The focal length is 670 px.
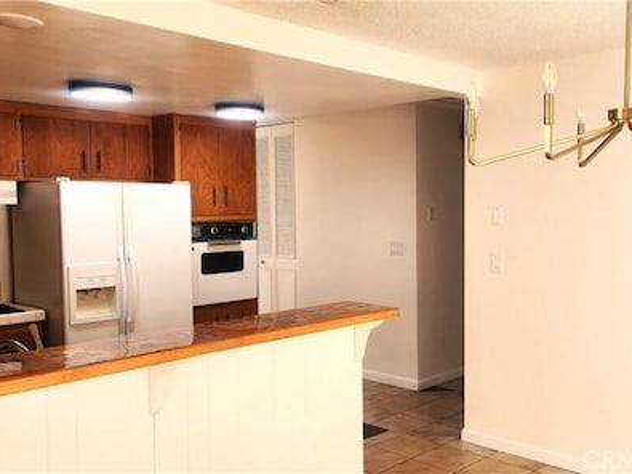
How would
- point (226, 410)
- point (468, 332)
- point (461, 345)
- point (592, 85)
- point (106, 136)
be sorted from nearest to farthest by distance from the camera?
1. point (226, 410)
2. point (592, 85)
3. point (468, 332)
4. point (106, 136)
5. point (461, 345)

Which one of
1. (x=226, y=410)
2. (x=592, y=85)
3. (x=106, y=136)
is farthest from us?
(x=106, y=136)

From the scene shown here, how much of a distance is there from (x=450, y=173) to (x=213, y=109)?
76.3 inches

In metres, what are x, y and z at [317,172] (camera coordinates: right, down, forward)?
(0.02, -0.55, 5.71)

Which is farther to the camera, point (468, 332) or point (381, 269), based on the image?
point (381, 269)

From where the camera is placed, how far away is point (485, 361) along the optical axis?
376 centimetres

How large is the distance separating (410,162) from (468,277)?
4.63 ft

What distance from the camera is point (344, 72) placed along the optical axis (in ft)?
10.2

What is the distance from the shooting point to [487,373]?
3756 mm

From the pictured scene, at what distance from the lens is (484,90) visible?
367 centimetres

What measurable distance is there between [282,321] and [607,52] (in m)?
2.03

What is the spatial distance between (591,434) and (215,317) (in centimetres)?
267

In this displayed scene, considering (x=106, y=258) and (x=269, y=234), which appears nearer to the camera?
(x=106, y=258)

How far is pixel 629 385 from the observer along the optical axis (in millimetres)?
3150

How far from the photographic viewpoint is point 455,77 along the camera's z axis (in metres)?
3.54

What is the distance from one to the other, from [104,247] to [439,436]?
2.30 metres

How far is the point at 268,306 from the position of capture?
6.24 meters

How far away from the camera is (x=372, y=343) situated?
5.45 meters

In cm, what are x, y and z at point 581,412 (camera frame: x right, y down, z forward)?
(137, 91, 334)

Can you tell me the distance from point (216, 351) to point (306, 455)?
0.70m

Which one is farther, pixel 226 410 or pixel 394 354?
pixel 394 354

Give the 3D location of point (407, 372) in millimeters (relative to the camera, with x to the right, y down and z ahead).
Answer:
(716, 1060, 5181)

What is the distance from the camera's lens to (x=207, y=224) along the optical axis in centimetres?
480
